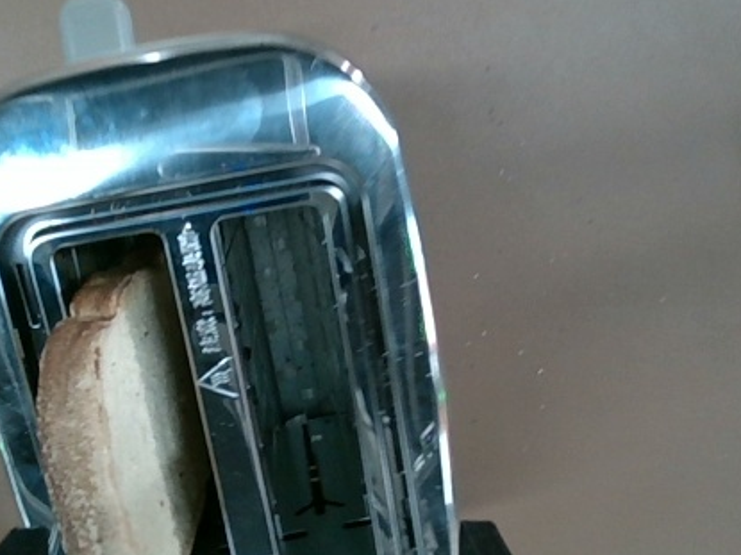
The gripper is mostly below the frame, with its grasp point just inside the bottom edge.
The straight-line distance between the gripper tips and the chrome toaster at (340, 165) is 114 millimeters.
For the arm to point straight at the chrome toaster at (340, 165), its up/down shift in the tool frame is 93 millimeters up.
